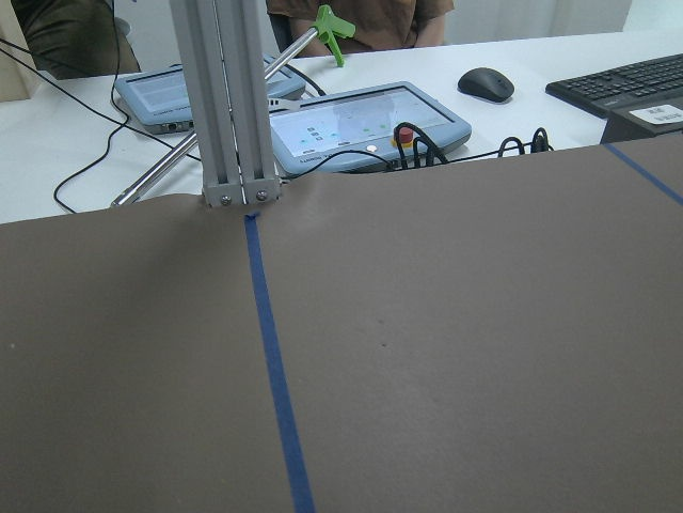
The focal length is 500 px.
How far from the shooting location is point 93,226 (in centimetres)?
43.3

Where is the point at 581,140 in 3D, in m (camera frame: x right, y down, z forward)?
(0.370, -0.182, 0.765)

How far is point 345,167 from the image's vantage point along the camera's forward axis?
0.644m

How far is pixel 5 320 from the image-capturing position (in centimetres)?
35.0

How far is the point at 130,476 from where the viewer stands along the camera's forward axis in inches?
10.40

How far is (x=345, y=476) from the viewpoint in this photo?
0.263 metres

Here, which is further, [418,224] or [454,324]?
[418,224]

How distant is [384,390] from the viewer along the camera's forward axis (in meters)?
0.304

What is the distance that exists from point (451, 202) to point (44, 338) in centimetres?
34.3

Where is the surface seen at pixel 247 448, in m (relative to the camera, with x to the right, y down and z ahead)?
(-0.052, 0.105, 0.275)

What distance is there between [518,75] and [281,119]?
1.668 feet

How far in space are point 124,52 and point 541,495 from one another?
46.42 inches

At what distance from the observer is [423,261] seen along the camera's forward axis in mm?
394

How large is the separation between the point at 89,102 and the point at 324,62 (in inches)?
18.31

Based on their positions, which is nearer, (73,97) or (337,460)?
(337,460)

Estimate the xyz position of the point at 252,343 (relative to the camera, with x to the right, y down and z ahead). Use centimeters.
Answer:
(-6.0, 5.7, 33.2)

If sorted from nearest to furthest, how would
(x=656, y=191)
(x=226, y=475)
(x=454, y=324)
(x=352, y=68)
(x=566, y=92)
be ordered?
(x=226, y=475)
(x=454, y=324)
(x=656, y=191)
(x=566, y=92)
(x=352, y=68)

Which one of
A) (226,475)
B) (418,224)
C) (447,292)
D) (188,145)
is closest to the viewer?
(226,475)

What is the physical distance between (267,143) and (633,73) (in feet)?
2.748

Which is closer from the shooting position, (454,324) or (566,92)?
(454,324)

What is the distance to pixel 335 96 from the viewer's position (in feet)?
2.689

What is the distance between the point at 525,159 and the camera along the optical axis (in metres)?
0.514

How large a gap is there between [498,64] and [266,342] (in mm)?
903
